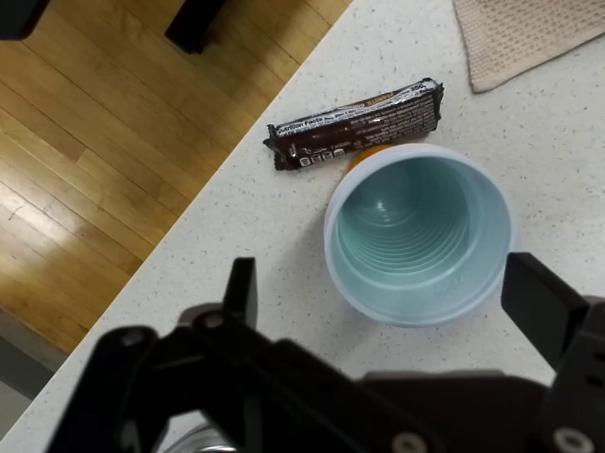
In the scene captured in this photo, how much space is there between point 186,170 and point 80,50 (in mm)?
369

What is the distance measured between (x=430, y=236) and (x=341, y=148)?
8.7cm

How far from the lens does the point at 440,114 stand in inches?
13.09

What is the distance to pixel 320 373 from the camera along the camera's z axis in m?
0.089

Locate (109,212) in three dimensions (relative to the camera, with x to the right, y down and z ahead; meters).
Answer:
(-0.510, -0.038, 1.211)

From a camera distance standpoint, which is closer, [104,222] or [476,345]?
[476,345]

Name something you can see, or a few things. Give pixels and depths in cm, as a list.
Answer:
- inner cup (416, 236): 32.6 cm
- snack bar (356, 125): 32.0 cm
- worktop (592, 150): 34.9 cm

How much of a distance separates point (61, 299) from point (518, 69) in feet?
4.330

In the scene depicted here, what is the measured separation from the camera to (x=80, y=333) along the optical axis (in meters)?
1.332

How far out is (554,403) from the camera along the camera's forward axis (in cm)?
7.8

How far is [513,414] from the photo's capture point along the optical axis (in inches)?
3.38

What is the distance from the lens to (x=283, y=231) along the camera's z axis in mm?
370

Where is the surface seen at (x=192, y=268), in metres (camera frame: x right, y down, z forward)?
(-0.091, 0.035, 0.380)

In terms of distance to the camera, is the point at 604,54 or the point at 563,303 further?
the point at 604,54

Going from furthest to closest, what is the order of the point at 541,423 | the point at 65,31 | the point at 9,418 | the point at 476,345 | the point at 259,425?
the point at 9,418 > the point at 65,31 > the point at 476,345 > the point at 259,425 > the point at 541,423

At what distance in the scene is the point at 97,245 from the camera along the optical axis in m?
1.240

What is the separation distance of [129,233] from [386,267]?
1.058m

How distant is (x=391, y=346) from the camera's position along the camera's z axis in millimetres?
403
